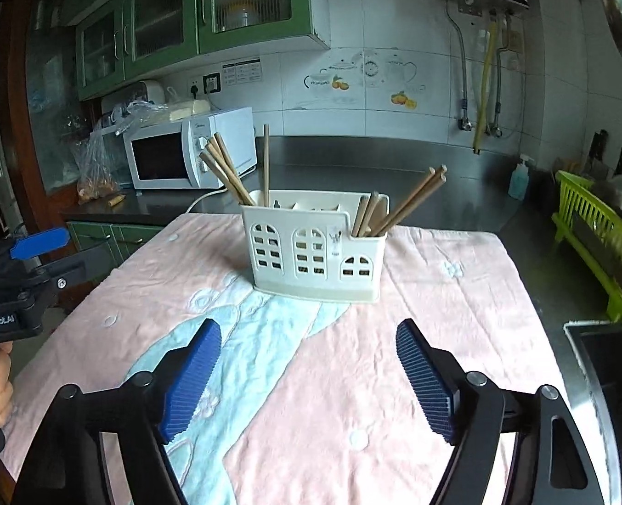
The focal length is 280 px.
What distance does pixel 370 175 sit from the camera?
97.9 cm

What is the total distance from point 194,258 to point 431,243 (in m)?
0.471

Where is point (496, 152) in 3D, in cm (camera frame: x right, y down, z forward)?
(74.2, -39.6, 89.8)

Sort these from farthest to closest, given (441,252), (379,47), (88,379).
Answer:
(379,47)
(441,252)
(88,379)

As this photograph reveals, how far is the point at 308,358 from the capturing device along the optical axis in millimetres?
326

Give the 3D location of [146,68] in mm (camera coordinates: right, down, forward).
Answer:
(-584, -657, 724)

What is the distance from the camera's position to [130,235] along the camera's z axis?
0.842 m

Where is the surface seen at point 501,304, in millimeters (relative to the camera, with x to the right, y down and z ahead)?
(303, 84, 372)

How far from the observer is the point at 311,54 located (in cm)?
88.8

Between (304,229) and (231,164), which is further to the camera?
(304,229)

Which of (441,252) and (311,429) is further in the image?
(441,252)

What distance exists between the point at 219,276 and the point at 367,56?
3.059 ft

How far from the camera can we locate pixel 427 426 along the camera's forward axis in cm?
23.5

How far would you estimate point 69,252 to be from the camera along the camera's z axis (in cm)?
97.2

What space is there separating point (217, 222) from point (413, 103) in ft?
2.699

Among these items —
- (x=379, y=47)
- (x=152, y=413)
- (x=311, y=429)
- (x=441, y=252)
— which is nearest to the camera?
(x=152, y=413)

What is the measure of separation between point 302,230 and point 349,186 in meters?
0.558

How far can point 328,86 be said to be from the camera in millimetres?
946

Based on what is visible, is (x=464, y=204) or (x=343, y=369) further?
(x=464, y=204)

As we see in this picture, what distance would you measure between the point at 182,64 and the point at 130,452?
1.136 metres

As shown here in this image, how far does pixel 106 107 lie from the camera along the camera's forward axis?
97.0 centimetres

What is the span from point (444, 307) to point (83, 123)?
167.6 centimetres

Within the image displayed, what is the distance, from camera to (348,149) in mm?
1049
